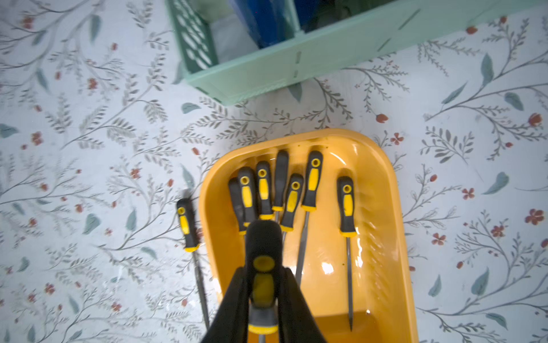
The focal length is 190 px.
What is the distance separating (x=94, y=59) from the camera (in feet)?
0.780

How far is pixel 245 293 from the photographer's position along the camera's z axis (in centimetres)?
6.9

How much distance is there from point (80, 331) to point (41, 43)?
1.229ft

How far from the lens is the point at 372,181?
0.178 metres

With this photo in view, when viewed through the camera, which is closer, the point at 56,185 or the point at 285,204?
the point at 285,204

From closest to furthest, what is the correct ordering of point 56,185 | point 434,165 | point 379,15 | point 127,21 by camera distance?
point 379,15
point 434,165
point 127,21
point 56,185

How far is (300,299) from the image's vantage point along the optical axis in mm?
62

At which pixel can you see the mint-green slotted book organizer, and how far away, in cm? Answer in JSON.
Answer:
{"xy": [267, 67], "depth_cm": 15.1}

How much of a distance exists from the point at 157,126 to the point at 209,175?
121mm

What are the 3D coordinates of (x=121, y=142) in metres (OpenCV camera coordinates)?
(-0.184, -0.030, 0.245)

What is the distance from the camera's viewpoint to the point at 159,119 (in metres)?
0.237

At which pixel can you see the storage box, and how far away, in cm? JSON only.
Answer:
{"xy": [386, 237], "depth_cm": 17.3}

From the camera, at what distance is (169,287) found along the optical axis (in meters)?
0.258

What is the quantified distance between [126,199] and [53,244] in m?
0.135

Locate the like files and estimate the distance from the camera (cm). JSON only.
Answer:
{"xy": [346, 205], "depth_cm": 20.8}

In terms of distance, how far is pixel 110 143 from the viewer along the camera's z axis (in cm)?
24.7

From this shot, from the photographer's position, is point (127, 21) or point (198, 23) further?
point (127, 21)

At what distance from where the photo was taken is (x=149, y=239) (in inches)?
10.01

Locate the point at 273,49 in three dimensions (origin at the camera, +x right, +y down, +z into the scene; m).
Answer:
(0.006, -0.074, 0.128)

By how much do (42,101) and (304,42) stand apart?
0.342 meters
